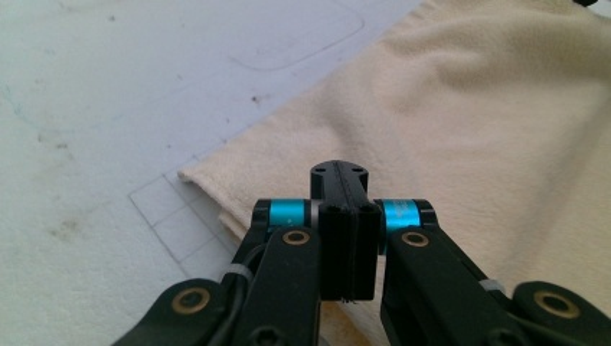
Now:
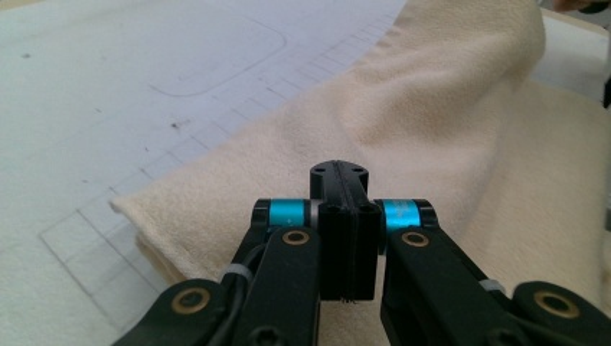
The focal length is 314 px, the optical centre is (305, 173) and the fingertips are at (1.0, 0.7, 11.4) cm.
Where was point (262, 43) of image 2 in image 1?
[340, 23]
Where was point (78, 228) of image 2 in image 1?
[164, 193]
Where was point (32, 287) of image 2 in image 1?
[124, 246]
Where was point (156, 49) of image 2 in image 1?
[234, 21]
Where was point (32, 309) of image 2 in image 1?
[125, 268]
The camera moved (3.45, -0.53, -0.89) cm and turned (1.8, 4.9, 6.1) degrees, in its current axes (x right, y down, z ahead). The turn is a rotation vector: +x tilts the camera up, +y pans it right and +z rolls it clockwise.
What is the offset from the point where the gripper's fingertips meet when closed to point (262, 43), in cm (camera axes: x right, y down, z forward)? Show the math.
In image 1: (340, 23)
Lens distortion: small
With the camera's turn undone = (340, 23) rotated by (-1.8, -4.9, -6.1) degrees = (297, 34)
Shift in x = 297 − 262 = 35 px
Pixels from centre = 297 − 305 = -8 px
Depth = (focal length × move right − pixels from centre × move ahead) / shift = (314 × 3.45 − (-8) × (-0.89)) / 35 = (1083.3 − 7.12) / 35 = 1076.18 / 35 = 30.7 cm
Right of the camera = (x − centre x) × depth / focal length = (262 − 305) × 30.7 / 314 = -4.2 cm
Down from the camera = (y − centre y) × depth / focal length = (43 − 173) × 30.7 / 314 = -12.7 cm
Offset = (right, down, depth) − fingertips = (-4.2, -12.7, 30.7) − (1.0, 0.7, 11.4) = (-5.2, -13.4, 19.3) cm
Would the fingertips close on that exact spot? no
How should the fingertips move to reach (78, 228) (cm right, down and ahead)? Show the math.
In image 1: (164, 193)
Lens distortion: small
With the camera's turn undone = (164, 193) rotated by (-1.8, -4.9, -6.1) degrees = (134, 221)
Shift in x = 134 − 78 = 56 px
Pixels from centre = 134 − 305 = -171 px
Depth = (focal length × move right − pixels from centre × move ahead) / shift = (314 × 3.45 − (-171) × (-0.89)) / 56 = (1083.3 − 152.19) / 56 = 931.11 / 56 = 16.6 cm
Right of the camera ≈ -12.2 cm
Down from the camera ≈ 3.0 cm
Offset = (right, down, depth) − fingertips = (-12.2, 3.0, 16.6) − (1.0, 0.7, 11.4) = (-13.2, 2.3, 5.2) cm
Would the fingertips close on that exact spot? no
